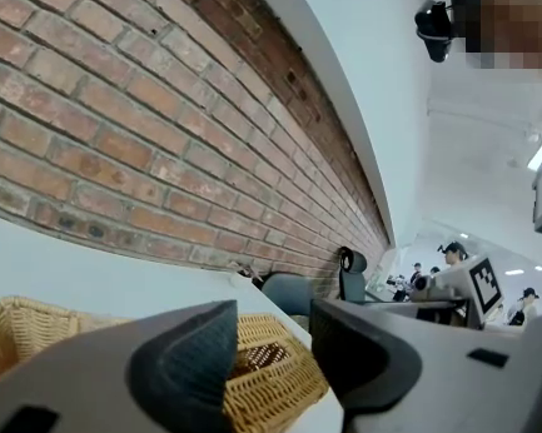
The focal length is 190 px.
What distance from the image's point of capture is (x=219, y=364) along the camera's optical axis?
7.9 centimetres

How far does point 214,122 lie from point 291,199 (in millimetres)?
380

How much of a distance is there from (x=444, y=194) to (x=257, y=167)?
11.840 ft

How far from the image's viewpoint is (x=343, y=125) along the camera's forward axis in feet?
2.248

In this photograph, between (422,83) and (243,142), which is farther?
(422,83)

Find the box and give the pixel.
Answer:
(274, 387)

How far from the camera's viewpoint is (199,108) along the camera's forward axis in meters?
0.360

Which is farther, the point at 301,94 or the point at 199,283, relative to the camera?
the point at 301,94

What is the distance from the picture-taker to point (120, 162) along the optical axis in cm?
29.6

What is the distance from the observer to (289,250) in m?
0.793

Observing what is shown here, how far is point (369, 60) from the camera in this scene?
1.600 ft

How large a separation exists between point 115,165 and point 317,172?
0.656 meters

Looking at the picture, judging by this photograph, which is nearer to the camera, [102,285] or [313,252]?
[102,285]

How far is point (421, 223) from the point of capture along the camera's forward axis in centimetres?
336.6

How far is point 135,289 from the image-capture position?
29.7 cm

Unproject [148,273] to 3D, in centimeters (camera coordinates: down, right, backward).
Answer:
(12.4, -26.4, -36.0)

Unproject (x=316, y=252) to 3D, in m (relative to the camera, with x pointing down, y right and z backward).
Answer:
(0.190, 0.237, -0.976)

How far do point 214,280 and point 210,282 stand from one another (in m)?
0.017
